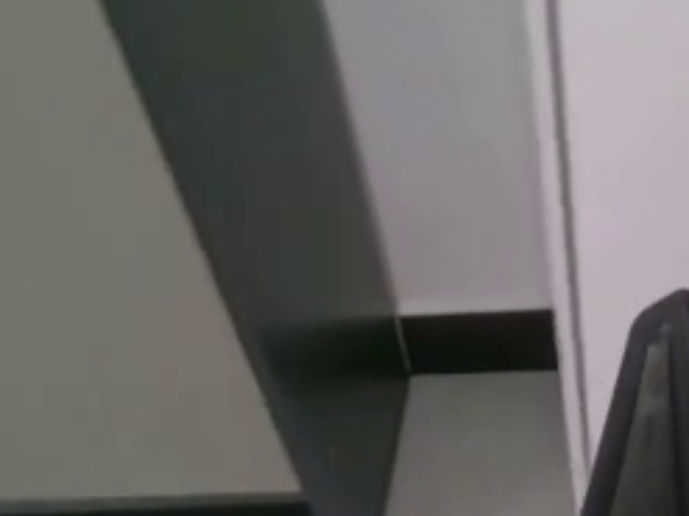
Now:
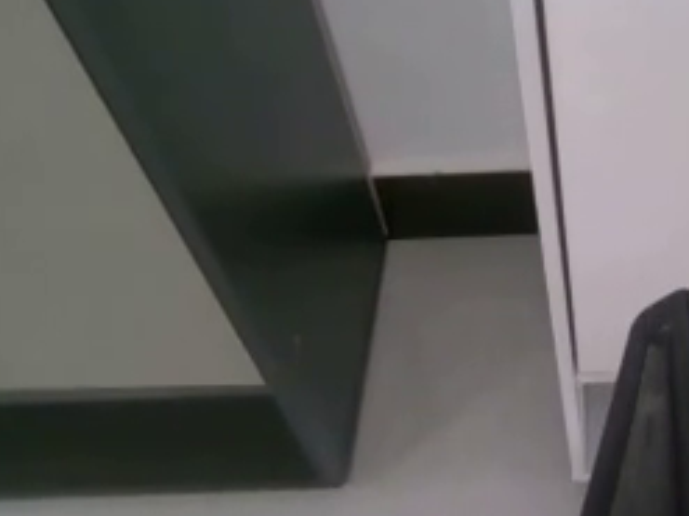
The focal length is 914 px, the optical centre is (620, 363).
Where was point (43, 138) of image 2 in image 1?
[132, 260]
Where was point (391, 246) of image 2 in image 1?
[414, 381]
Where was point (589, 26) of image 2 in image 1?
[601, 162]
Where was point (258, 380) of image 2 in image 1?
[294, 486]
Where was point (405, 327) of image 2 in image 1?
[426, 453]
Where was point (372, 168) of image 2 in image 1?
[399, 308]
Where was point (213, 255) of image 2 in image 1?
[265, 367]
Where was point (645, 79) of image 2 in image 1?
[648, 206]
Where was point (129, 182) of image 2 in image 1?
[200, 299]
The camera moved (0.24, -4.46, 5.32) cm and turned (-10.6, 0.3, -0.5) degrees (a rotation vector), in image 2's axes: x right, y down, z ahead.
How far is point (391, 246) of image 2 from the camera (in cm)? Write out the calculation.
Match in image 1: (414, 381)
Lens distortion: small
Corrected for the turn = (414, 381) rotated by (10.6, -0.3, 0.5) degrees = (407, 209)
Parallax in y = 209 - 246 = -37 px
Pixels from centre = 209 - 363 = -154 px
Depth = (focal length * move down - pixels from centre * move ahead) / parallax = (914 * (-4.46) - (-154) * 5.32) / (-37) = (-4076.44 - (-819.28)) / (-37) = -3257.16 / (-37) = 88.0 cm
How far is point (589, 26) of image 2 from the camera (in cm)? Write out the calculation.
Match in image 1: (601, 162)
Lens distortion: small
Corrected for the turn = (601, 162) rotated by (10.6, -0.3, 0.5) degrees = (598, -25)
Parallax in y = -25 - 26 = -51 px
Pixels from centre = -25 - 363 = -388 px
Depth = (focal length * move down - pixels from centre * move ahead) / parallax = (914 * (-4.46) - (-388) * 5.32) / (-51) = (-4076.44 - (-2064.16)) / (-51) = -2012.28 / (-51) = 39.5 cm
